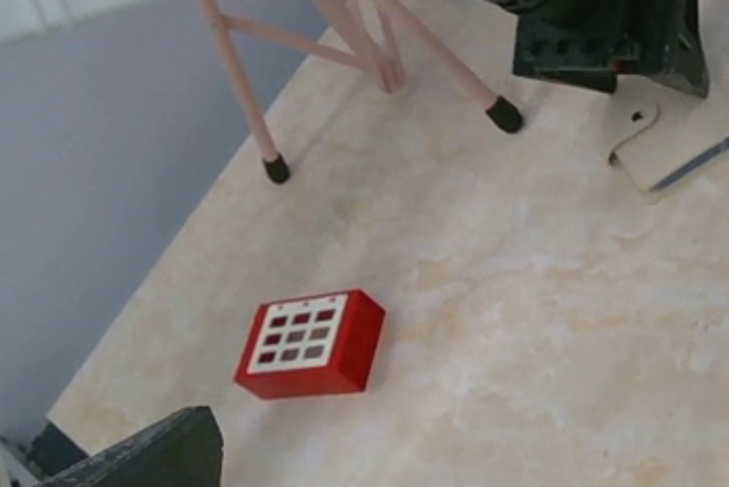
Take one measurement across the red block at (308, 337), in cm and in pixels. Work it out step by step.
True span ≈ 6.9 cm
Opposite edges: (305, 298), (313, 395)
Span in pixels = sqrt((313 - 305)^2 + (395 - 298)^2) = 97 px
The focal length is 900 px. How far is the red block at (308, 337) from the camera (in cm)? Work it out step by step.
Distance from the camera = focal length * true span / span in pixels = 900 * 6.9 / 97 = 64.0 cm
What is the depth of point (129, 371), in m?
0.754
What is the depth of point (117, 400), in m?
0.742
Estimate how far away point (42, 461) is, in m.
0.756
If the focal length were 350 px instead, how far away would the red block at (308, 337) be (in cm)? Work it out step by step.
Distance from the camera = focal length * true span / span in pixels = 350 * 6.9 / 97 = 24.9 cm
